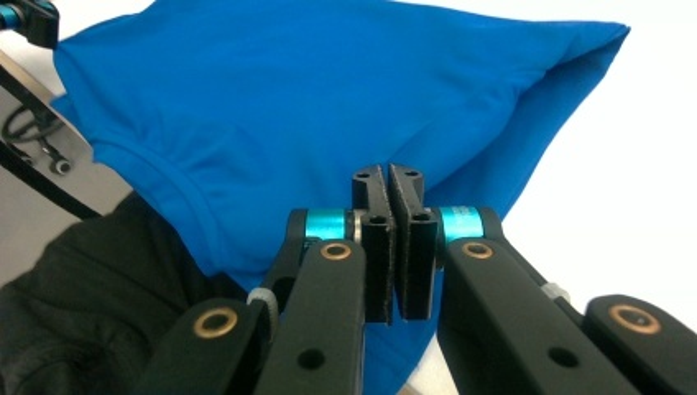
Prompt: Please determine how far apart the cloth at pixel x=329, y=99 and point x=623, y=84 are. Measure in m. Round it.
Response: 0.20

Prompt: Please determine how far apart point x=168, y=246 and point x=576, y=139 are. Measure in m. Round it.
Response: 0.38

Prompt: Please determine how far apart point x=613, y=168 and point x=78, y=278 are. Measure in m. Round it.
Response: 0.46

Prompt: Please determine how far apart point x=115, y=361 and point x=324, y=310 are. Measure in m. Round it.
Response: 0.34

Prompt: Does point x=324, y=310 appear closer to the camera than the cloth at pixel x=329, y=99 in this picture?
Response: Yes

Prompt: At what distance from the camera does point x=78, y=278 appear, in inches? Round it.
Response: 14

